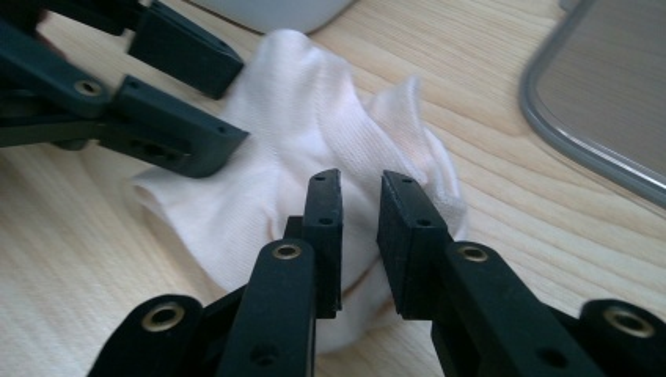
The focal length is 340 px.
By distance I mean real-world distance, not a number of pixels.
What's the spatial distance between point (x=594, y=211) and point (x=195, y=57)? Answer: Around 168 mm
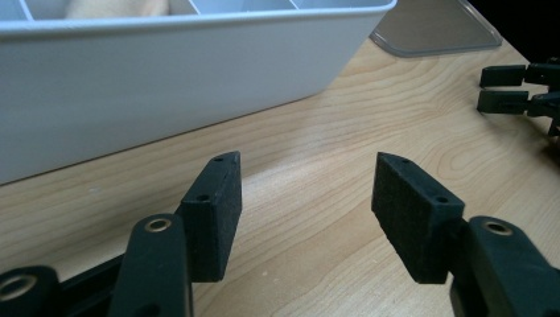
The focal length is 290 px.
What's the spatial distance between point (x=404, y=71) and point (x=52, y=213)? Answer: Around 304 mm
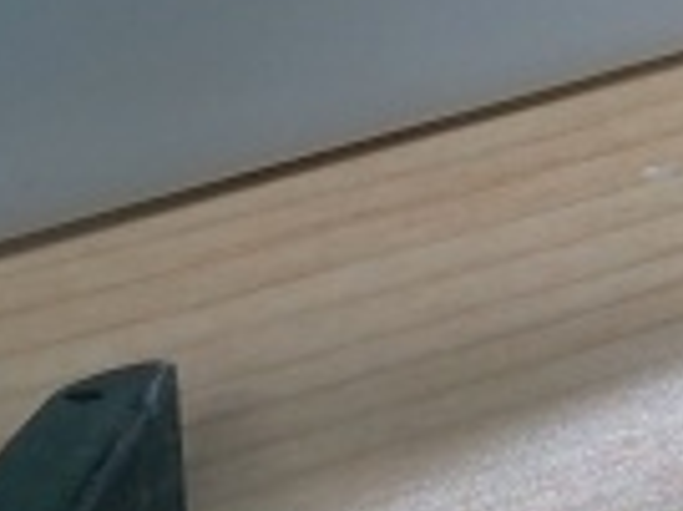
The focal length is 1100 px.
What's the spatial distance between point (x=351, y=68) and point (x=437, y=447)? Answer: Around 42 mm
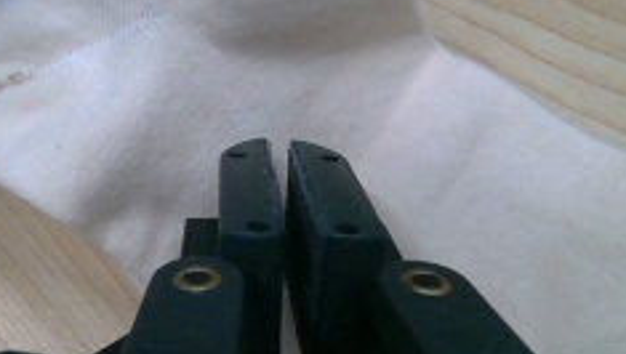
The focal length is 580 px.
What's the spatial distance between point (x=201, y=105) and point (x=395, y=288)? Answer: Around 50 mm
